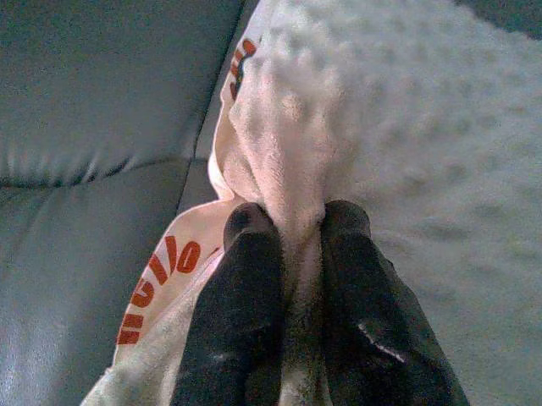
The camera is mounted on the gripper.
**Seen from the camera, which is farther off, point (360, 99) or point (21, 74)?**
point (21, 74)

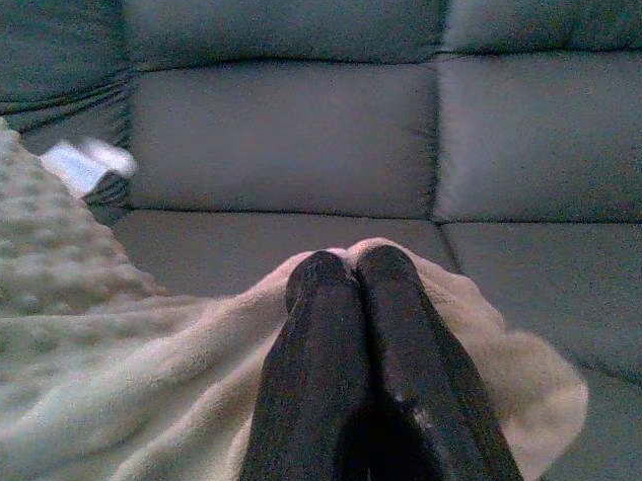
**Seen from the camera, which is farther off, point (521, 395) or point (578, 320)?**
point (578, 320)

